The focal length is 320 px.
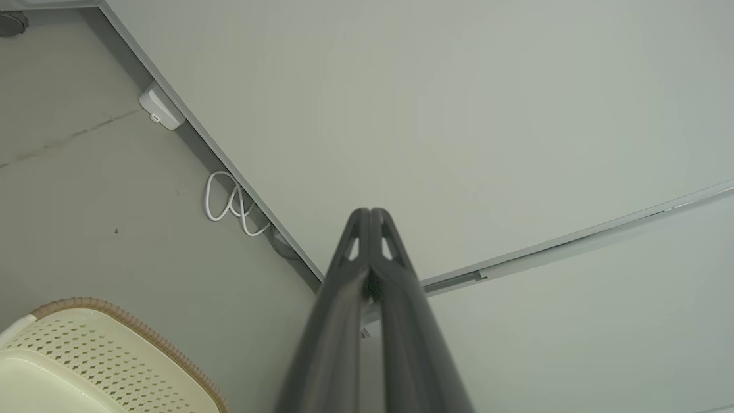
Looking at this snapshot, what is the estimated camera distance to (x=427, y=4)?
1.823 ft

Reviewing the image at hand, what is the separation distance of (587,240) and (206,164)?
0.992 metres

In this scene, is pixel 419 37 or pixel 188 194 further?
pixel 188 194

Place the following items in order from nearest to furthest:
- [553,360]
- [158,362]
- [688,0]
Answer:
[158,362] → [688,0] → [553,360]

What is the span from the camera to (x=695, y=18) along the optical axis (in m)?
0.523

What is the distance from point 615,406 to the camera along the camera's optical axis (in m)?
1.191

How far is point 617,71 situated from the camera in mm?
586

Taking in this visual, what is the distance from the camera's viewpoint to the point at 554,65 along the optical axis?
591 millimetres

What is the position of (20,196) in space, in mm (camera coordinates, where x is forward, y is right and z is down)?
(443, -486, -13)

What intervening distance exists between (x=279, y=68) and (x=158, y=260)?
1.423 feet

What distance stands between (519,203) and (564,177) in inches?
4.50

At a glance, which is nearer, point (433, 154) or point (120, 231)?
point (120, 231)

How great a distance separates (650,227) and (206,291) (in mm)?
1054

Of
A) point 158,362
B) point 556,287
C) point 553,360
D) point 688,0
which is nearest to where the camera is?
point 158,362

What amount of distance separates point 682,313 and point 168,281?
53.56 inches

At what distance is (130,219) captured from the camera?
58.1 centimetres

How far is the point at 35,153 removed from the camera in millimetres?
477

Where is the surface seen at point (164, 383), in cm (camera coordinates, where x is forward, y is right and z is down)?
(42.8, -26.5, 23.3)

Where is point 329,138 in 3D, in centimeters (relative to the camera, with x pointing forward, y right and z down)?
(71.4, -8.3, -15.2)

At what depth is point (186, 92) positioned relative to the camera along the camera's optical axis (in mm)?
679

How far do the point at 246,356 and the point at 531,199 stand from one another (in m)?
0.740

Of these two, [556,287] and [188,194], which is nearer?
[188,194]

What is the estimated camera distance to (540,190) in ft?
2.444
